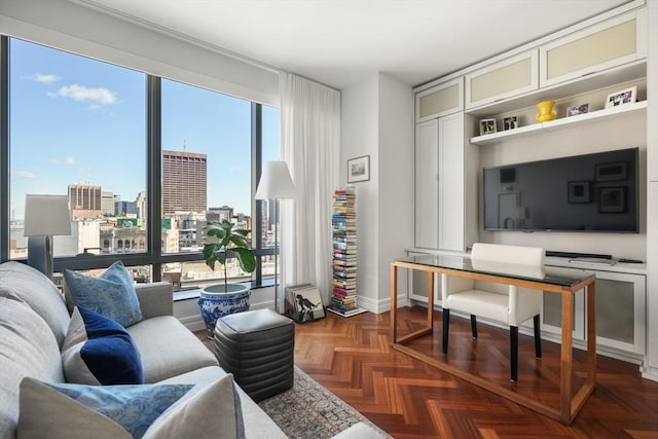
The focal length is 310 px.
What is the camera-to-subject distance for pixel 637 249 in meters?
2.49

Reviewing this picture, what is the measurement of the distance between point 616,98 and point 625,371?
2079 mm

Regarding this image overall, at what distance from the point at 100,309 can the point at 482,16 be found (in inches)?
135

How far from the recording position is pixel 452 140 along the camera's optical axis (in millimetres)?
3404

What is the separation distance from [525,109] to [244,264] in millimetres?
3221

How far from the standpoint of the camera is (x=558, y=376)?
6.84ft

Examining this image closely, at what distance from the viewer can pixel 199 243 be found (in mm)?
3150

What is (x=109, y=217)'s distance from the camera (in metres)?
2.68

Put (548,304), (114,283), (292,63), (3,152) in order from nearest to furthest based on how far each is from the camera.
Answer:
1. (114,283)
2. (3,152)
3. (548,304)
4. (292,63)

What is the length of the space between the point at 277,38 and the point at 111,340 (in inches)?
108

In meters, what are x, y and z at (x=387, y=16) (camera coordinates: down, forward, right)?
(-1.67, 2.53, 0.48)

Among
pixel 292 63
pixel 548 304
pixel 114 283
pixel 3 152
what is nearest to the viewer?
pixel 114 283

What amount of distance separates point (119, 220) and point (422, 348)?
9.30 feet

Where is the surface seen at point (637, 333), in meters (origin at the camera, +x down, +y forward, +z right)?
(0.81, 2.19, 2.20)

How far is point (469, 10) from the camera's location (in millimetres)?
2447

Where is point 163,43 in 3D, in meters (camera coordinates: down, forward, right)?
(-1.60, 2.80, -1.50)

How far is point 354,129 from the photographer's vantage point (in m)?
3.75

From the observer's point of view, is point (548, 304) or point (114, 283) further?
point (548, 304)

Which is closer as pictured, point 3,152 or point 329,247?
point 3,152

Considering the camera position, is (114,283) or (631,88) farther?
(631,88)

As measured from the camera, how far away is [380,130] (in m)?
3.49

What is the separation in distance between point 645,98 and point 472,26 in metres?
1.47

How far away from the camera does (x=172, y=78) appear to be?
2828mm
